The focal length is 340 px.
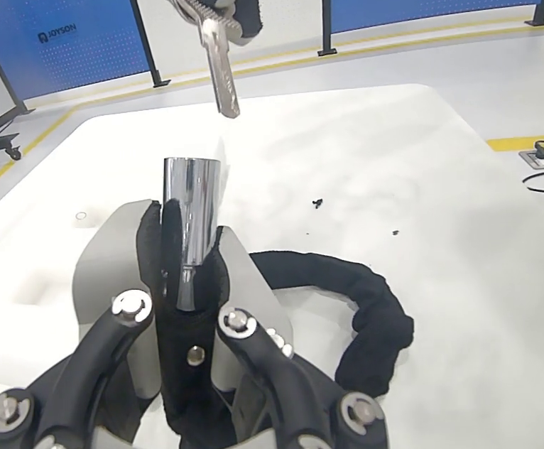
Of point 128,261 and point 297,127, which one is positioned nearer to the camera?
point 128,261

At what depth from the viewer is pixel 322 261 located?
0.857 ft

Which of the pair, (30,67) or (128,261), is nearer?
(128,261)

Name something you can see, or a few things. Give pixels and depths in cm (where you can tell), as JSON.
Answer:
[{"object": "key", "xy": [219, 72]}, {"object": "lock", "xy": [193, 197], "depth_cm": 10.5}, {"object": "black-sleeved cable", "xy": [377, 324]}]

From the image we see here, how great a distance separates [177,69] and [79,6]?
0.958 m

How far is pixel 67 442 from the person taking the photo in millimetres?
53

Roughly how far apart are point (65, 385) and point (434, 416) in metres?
0.196

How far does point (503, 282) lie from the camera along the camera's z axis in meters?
0.267

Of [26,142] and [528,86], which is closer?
[528,86]

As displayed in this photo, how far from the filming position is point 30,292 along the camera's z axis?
0.223 m

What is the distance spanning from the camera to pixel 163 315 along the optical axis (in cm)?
9.9

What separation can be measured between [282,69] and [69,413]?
2.942 m

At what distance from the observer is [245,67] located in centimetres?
290.6

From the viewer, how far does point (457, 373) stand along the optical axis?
0.699 feet

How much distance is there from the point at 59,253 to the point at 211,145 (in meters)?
0.201

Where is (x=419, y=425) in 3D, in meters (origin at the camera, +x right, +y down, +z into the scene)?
(0.076, 0.104, 0.189)

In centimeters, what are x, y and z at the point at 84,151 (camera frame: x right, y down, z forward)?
(-28.9, -11.7, 48.8)

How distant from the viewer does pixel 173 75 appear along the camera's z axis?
2999mm
